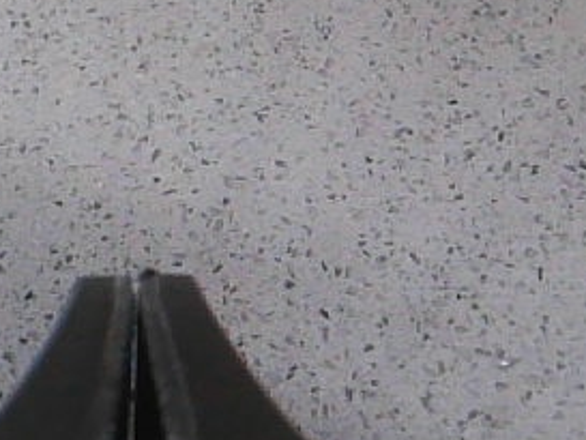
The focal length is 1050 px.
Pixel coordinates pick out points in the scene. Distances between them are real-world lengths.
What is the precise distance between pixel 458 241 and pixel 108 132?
92 millimetres

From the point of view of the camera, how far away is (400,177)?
28.0 cm

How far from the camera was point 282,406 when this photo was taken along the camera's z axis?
0.794ft

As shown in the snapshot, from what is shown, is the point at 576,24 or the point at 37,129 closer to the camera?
the point at 37,129

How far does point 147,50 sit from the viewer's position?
0.943 feet

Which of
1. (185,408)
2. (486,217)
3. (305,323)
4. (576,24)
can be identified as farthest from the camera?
(576,24)

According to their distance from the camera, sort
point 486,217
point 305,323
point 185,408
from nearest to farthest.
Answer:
point 185,408 → point 305,323 → point 486,217

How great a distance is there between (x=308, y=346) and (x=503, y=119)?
8.9 centimetres

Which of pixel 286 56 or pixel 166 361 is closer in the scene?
pixel 166 361

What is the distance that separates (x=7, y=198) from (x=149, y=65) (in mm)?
56

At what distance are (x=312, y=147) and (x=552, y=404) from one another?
82 mm

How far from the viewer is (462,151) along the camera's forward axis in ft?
0.943

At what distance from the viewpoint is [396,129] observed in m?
0.287

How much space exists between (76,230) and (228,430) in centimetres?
17.9

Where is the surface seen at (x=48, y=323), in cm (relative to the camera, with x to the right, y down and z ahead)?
(-5.6, 2.4, 24.3)

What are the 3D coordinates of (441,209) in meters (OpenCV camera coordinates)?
(0.037, -0.003, 0.277)

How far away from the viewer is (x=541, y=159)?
0.954 ft

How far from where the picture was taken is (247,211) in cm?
26.7

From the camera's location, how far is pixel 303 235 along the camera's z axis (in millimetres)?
266

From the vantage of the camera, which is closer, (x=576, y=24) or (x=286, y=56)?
(x=286, y=56)

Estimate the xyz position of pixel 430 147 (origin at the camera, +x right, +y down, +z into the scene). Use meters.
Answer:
(0.036, -0.019, 0.286)

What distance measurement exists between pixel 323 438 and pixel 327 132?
0.270 feet

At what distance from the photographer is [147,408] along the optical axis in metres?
0.097
